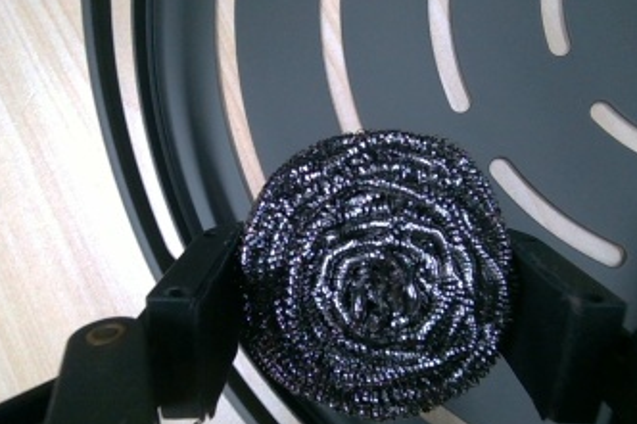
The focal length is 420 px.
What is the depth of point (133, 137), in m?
0.160
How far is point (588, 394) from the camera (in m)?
0.066
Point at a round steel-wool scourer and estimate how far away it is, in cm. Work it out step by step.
Location: (377, 250)
Endpoints: (370, 133), (383, 419)
Size in the image = √((383 - 370)² + (419 - 133)²) = 286 px
Real size ≈ 5.0 cm
Distance = focal length · real size / size in the image = 420 · 5.0 / 286 = 7.3 cm
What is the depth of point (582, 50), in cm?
15.0
